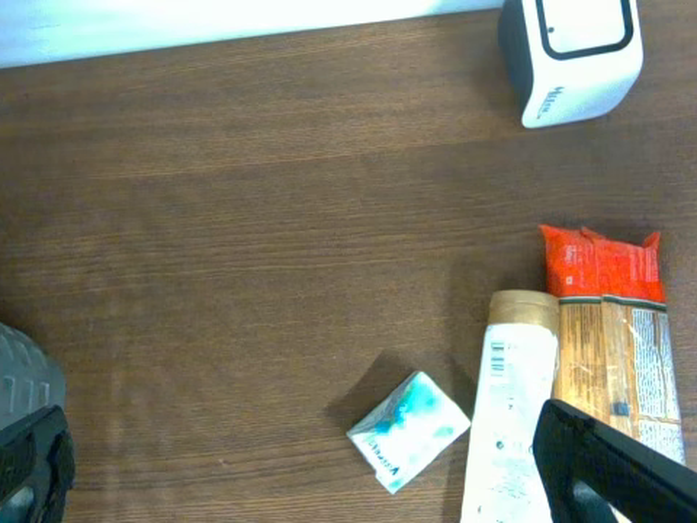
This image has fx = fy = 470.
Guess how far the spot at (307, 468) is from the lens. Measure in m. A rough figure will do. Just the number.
0.36
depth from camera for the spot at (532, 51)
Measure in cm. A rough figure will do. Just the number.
40
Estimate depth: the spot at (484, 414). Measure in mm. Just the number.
351
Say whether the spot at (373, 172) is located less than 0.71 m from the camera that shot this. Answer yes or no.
Yes
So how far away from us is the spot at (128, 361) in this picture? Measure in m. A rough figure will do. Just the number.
0.38
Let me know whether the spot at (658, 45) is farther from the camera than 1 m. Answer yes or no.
No
